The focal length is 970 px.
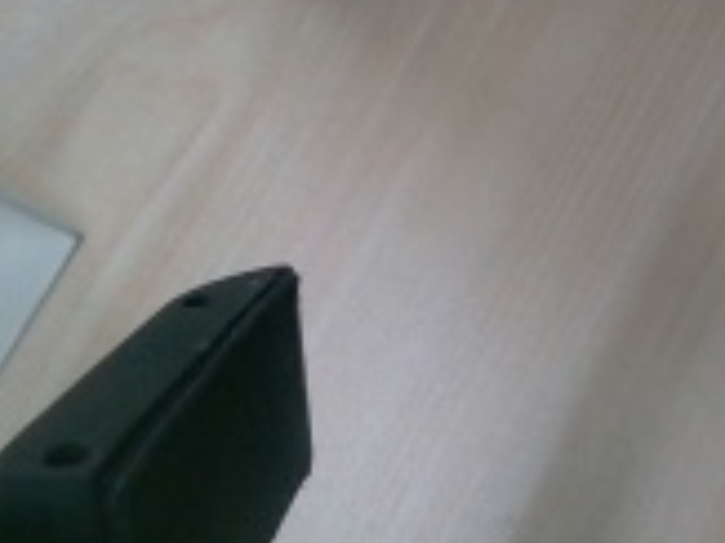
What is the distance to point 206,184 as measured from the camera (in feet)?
0.660

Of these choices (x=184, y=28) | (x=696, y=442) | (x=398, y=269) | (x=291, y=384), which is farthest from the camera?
(x=184, y=28)

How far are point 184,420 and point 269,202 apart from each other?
12.1cm

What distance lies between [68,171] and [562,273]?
101 mm

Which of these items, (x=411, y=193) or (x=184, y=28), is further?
(x=184, y=28)

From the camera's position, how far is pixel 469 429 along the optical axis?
17.5 centimetres

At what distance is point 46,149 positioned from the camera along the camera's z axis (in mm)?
212

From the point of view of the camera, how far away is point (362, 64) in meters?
0.202

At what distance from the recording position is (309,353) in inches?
7.32

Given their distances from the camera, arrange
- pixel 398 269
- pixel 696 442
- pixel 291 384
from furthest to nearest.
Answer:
pixel 398 269, pixel 696 442, pixel 291 384

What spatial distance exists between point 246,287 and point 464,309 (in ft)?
0.294

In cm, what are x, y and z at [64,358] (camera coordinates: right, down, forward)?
(-5.4, 1.6, 19.6)

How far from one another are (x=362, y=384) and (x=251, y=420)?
92 mm

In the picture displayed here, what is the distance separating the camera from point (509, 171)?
0.188m

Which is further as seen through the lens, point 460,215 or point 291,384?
point 460,215

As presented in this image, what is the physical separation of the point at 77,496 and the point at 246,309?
2.7 cm

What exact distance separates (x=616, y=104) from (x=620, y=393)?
0.058 metres

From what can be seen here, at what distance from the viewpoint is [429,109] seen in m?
0.196

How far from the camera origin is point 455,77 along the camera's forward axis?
0.646 ft

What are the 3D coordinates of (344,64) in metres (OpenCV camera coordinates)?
(-0.003, -0.042, 0.203)

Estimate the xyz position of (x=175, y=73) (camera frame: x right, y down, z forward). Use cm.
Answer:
(-3.7, -4.1, 21.1)

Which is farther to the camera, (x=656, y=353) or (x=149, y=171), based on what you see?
(x=149, y=171)

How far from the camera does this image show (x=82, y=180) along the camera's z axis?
8.19 inches
